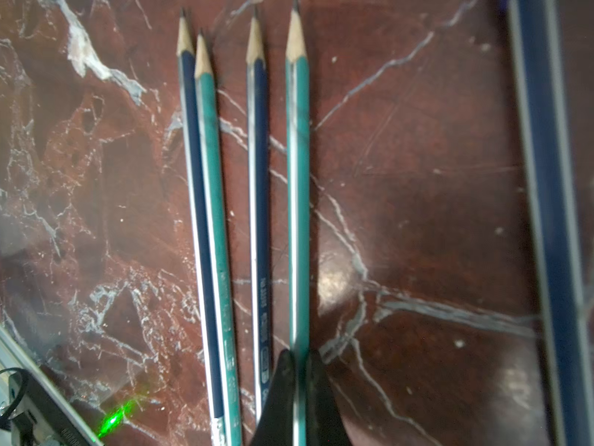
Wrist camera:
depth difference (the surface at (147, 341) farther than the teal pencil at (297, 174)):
2.4 inches.
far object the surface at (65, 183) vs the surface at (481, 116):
The surface at (65, 183).
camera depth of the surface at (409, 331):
3.2 inches.
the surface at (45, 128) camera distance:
6.3 inches.
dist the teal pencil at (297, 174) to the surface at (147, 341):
5.2 inches.
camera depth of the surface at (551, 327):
2.4 inches.
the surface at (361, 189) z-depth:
3.2 inches.
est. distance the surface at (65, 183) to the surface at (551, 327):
9.3 inches.
